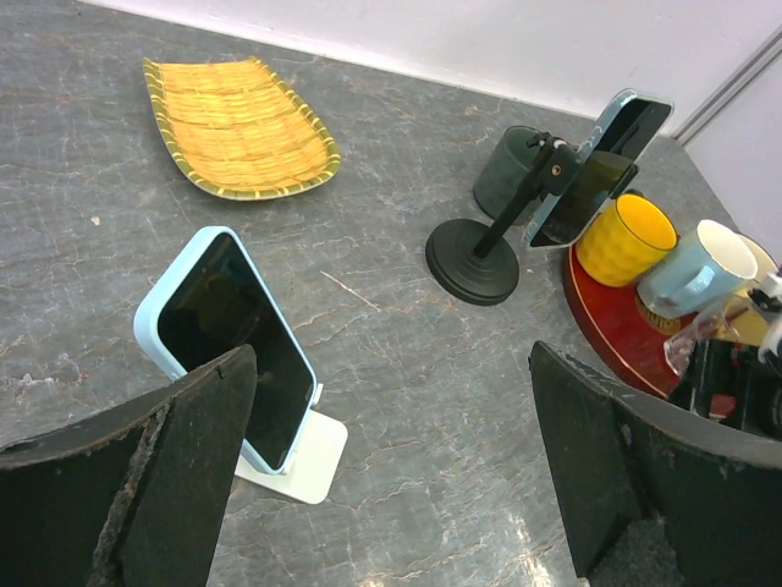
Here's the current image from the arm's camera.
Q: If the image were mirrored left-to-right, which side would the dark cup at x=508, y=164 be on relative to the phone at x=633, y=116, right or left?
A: Right
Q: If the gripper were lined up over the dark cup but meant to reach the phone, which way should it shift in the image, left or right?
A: Right
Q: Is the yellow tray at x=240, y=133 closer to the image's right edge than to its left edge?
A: No
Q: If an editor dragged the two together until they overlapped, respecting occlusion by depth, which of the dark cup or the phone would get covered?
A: The dark cup
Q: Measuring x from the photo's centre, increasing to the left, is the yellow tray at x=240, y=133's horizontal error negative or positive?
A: Positive
